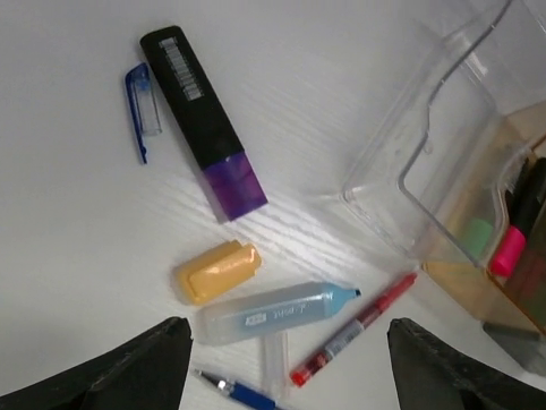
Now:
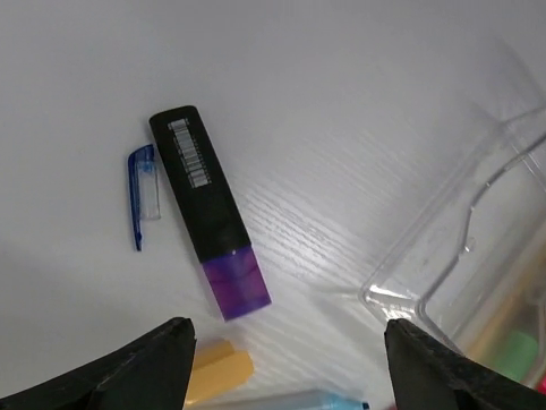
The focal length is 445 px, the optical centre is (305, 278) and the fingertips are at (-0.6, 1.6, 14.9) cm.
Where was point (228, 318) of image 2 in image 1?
[231, 218]
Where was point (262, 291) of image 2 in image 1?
[258, 192]
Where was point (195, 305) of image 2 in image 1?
[201, 208]
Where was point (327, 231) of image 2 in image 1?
[307, 140]
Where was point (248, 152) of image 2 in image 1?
[231, 70]
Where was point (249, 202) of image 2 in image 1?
[237, 117]
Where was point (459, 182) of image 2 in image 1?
[414, 91]
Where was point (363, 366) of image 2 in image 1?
[351, 258]
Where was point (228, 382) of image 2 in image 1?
[238, 276]
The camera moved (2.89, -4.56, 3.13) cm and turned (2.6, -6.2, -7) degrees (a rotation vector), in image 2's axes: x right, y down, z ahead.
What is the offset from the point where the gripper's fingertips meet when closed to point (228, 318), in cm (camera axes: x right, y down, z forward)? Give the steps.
Same point in image 1: (231, 218)
Lens distortion: small
Without the rotation = (231, 218) rotated by (-2.6, 6.2, 7) degrees = (286, 233)
Parallax in y = 233 - 318 = -85 px
Pixels from centre = 233 - 278 = -45 px
Depth = (focal length × move down - pixels from centre × move ahead) / parallax = (445 × (-4.56) - (-45) × 3.13) / (-85) = (-2029.2 - (-140.85)) / (-85) = -1888.35 / (-85) = 22.2 cm
Right of the camera = (x - centre x) × depth / focal length = (228 - 305) × 22.2 / 445 = -3.8 cm
Down from the camera = (y - centre y) × depth / focal length = (318 - 278) × 22.2 / 445 = 2.0 cm
From the fingertips = (right, down, depth) - fingertips = (-3.8, 2.0, 22.2) - (-0.6, 1.6, 14.9) = (-3.2, 0.4, 7.3) cm
If I closed now, would that point be between the fingertips? no
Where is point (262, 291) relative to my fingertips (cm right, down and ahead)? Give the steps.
Same point in image 1: (258, 192)
Lens distortion: small
Without the rotation = (258, 192) rotated by (-2.6, 6.2, 7) degrees = (316, 211)
Parallax in y = 211 - 291 = -80 px
Pixels from centre = 211 - 278 = -67 px
Depth = (focal length × move down - pixels from centre × move ahead) / parallax = (445 × (-4.56) - (-67) × 3.13) / (-80) = (-2029.2 - (-209.71)) / (-80) = -1819.49 / (-80) = 22.7 cm
Right of the camera = (x - centre x) × depth / focal length = (262 - 305) × 22.7 / 445 = -2.2 cm
Down from the camera = (y - centre y) × depth / focal length = (291 - 278) × 22.7 / 445 = 0.7 cm
From the fingertips = (right, down, depth) - fingertips = (-2.2, 0.7, 22.7) - (-0.6, 1.6, 14.9) = (-1.6, -0.9, 7.8) cm
If I closed now, would that point be between the fingertips? no
